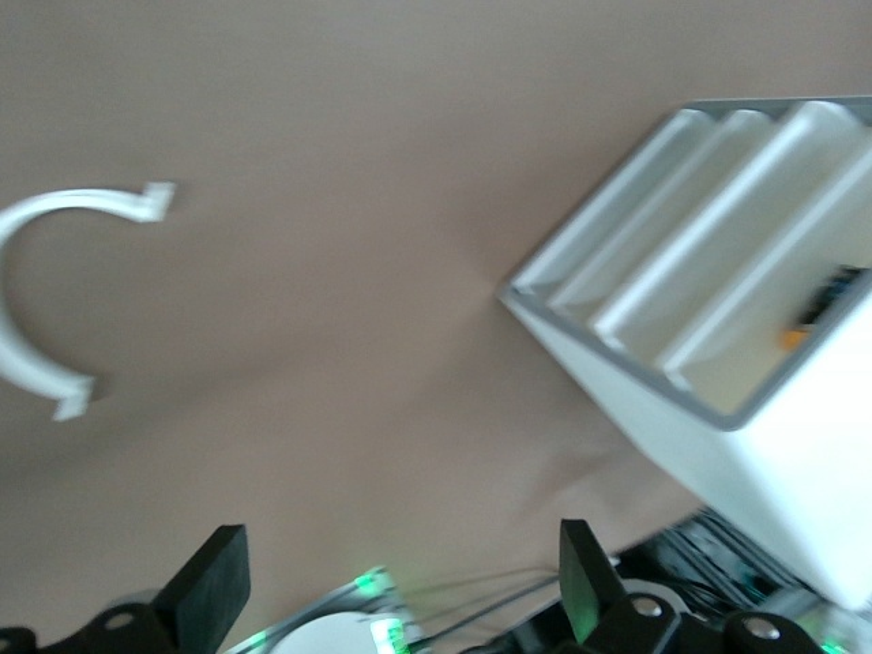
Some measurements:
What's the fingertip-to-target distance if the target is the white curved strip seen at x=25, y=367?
I'd put it at 373 millimetres.

